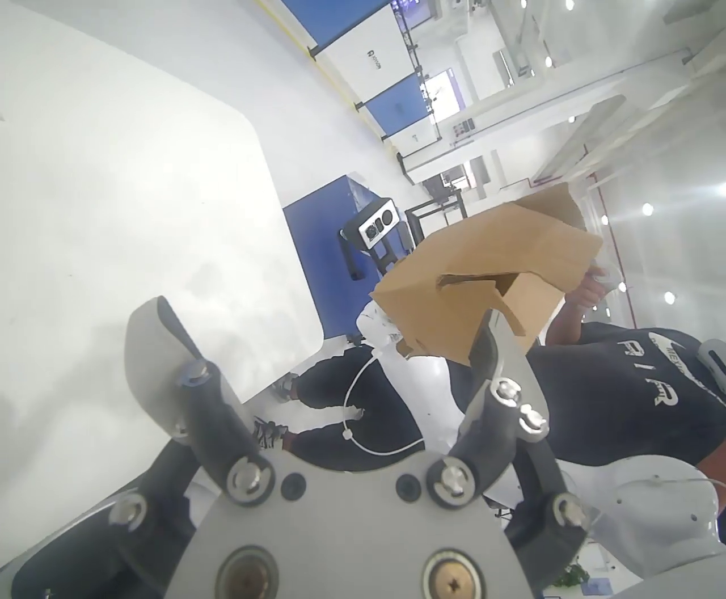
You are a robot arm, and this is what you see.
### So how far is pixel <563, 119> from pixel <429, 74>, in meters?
About 2.686 metres.

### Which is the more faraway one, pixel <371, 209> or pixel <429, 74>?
Pixel <429, 74>.

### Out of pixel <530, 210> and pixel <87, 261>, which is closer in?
Pixel <530, 210>.

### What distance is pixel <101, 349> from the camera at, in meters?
About 0.285 metres.

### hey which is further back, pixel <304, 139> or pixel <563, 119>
Pixel <563, 119>.

